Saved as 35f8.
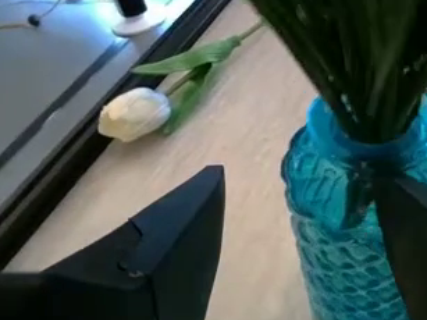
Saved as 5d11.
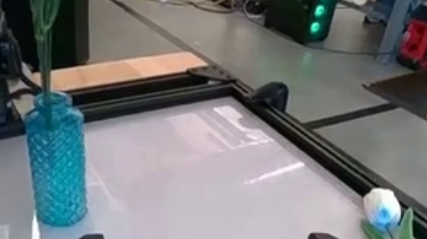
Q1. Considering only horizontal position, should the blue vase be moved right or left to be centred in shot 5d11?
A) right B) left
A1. A

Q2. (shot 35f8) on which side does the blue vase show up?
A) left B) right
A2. B

